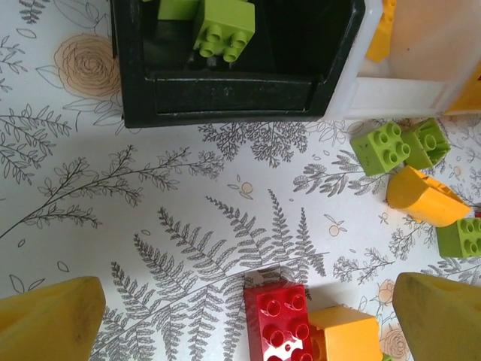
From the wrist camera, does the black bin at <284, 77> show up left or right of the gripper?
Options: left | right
right

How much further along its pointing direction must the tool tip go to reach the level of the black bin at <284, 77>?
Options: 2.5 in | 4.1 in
4.1 in

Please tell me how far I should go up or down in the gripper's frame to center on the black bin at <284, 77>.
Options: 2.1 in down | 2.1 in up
2.1 in up

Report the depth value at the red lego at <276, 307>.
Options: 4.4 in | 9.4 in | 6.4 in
6.4 in

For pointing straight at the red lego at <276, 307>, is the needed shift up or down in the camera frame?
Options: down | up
down

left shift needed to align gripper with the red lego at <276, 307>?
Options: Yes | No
No

